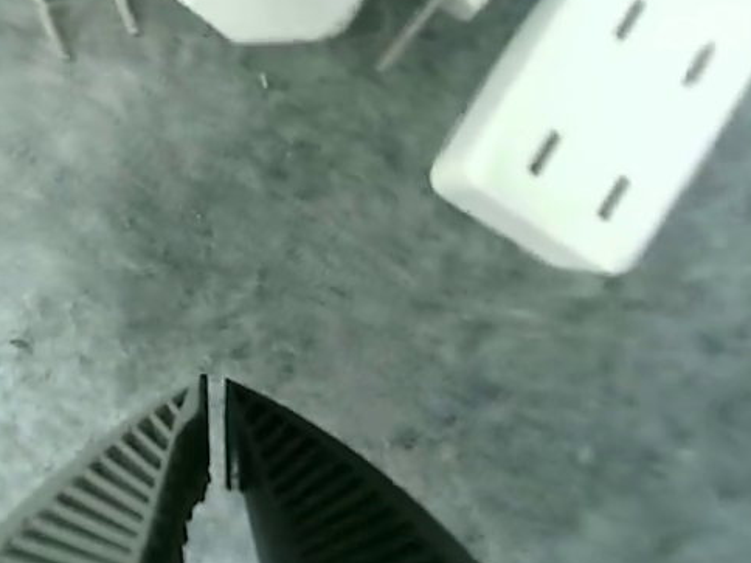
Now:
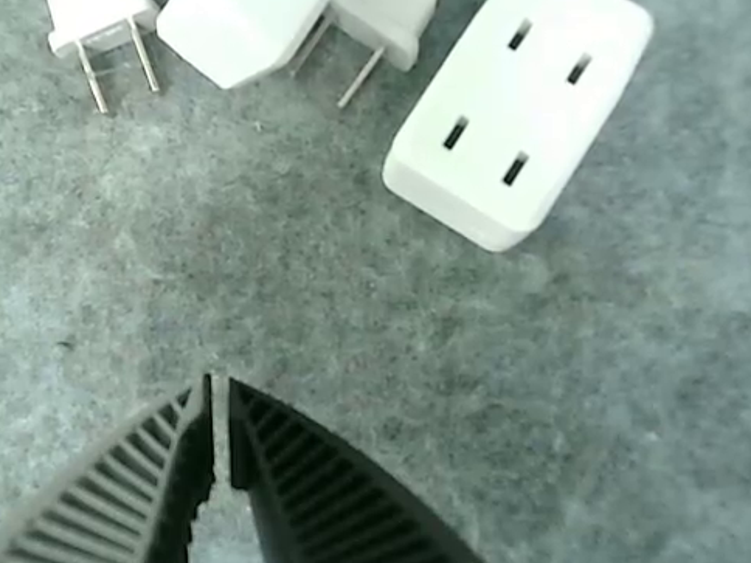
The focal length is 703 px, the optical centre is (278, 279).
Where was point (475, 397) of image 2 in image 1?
[503, 408]
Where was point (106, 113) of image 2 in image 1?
[63, 54]
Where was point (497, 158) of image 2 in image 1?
[592, 186]
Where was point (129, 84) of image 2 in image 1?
[90, 11]
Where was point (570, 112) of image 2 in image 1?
[681, 121]
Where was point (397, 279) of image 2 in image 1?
[426, 278]
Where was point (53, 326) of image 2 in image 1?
[4, 320]
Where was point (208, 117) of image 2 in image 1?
[199, 62]
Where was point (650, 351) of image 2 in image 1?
[696, 363]
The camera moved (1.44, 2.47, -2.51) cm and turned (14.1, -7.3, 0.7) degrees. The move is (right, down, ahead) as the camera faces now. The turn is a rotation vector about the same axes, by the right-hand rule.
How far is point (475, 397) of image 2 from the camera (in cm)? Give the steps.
Match in image 1: (503, 408)
Lens distortion: small
Without the rotation = (503, 408) rotated by (-14.1, 7.3, -0.7) degrees = (634, 609)
Shift in y = 609 - 397 = 212 px
Pixels from centre = 609 - 279 = 330 px
Depth = (focal length * move down - pixels from centre * move ahead) / shift = (703 * 2.47 - 330 * (-2.51)) / 212 = (1736.41 - (-828.3)) / 212 = 2564.71 / 212 = 12.1 cm
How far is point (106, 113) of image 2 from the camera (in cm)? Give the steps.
Match in image 1: (63, 54)
Lens distortion: small
Without the rotation = (63, 54) rotated by (-14.1, 7.3, -0.7) degrees = (164, 240)
Shift in y = 240 - 113 = 127 px
Pixels from centre = 240 - 279 = -39 px
Depth = (focal length * move down - pixels from centre * move ahead) / shift = (703 * 2.47 - (-39) * (-2.51)) / 127 = (1736.41 - 97.89) / 127 = 1638.52 / 127 = 12.9 cm
